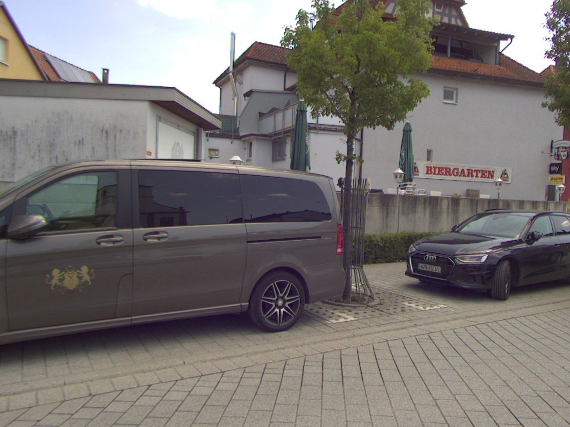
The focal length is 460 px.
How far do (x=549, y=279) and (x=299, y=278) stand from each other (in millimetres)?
6388

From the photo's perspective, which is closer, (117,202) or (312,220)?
(117,202)

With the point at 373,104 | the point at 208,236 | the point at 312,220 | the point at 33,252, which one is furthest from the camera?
the point at 373,104

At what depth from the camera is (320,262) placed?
18.6ft

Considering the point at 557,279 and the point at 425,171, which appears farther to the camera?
the point at 425,171

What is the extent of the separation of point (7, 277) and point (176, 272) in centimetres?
146

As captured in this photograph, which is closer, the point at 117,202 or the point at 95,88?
the point at 117,202

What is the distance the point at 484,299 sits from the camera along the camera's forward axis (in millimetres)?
7167

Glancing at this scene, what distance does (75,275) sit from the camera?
14.3ft

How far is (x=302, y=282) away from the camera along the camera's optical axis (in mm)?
5521

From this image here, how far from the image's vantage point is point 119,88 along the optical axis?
8914 mm

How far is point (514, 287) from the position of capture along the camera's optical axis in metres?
8.20

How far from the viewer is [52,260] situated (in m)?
4.25

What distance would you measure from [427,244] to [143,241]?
4.97 m

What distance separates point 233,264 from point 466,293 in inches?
175

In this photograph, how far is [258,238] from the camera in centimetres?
530

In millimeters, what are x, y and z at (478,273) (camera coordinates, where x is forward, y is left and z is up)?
(7165, -3075, -924)

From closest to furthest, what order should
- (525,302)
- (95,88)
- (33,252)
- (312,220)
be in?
(33,252) → (312,220) → (525,302) → (95,88)

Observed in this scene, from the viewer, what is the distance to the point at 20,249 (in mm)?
4128

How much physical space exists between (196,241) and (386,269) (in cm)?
585

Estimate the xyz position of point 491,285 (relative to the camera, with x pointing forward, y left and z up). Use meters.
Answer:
(7.34, -3.36, -1.12)

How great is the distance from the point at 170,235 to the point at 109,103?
514cm

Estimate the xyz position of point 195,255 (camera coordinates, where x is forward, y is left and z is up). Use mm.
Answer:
(4894, 945, -426)
